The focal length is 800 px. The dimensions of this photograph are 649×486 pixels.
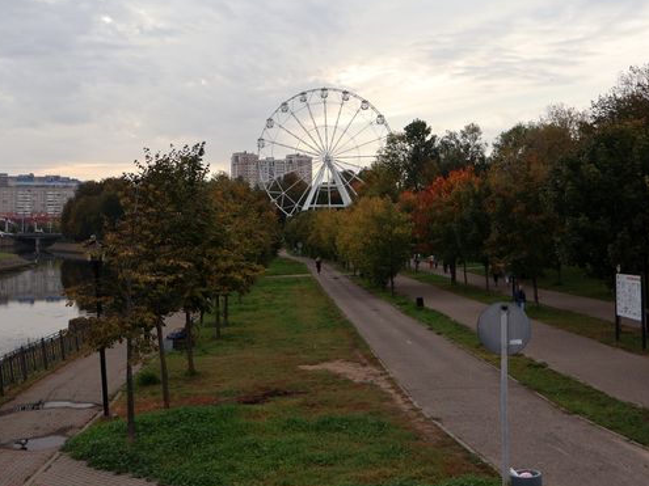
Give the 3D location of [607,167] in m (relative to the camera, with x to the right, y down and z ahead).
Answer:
(9.36, -2.51, 25.94)

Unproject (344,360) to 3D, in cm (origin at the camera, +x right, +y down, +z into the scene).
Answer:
(58, 344, 2334)

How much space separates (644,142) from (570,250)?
432cm

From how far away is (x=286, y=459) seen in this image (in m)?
12.4

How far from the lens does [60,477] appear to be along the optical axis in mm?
12578

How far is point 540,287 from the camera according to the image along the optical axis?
47286 mm

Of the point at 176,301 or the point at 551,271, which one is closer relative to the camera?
the point at 176,301

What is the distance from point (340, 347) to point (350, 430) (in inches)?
475

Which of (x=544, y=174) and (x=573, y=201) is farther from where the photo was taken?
(x=544, y=174)

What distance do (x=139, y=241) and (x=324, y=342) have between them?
13.3 metres

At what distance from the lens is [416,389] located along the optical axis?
1832cm

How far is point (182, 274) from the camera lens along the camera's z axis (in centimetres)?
1674

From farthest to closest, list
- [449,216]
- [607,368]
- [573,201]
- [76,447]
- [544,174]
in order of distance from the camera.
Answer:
[449,216] > [544,174] > [573,201] > [607,368] > [76,447]

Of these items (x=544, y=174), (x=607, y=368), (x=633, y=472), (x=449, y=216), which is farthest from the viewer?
(x=449, y=216)

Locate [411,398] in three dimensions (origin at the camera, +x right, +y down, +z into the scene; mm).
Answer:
(1871, 3365, 17219)

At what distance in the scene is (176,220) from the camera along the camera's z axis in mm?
17142

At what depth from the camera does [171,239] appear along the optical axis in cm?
1709

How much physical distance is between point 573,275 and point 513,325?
150ft

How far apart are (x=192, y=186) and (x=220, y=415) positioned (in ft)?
19.3

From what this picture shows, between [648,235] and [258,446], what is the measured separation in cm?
1747

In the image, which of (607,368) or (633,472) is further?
(607,368)

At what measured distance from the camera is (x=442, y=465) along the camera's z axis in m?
11.8

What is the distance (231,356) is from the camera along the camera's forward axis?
25.7m
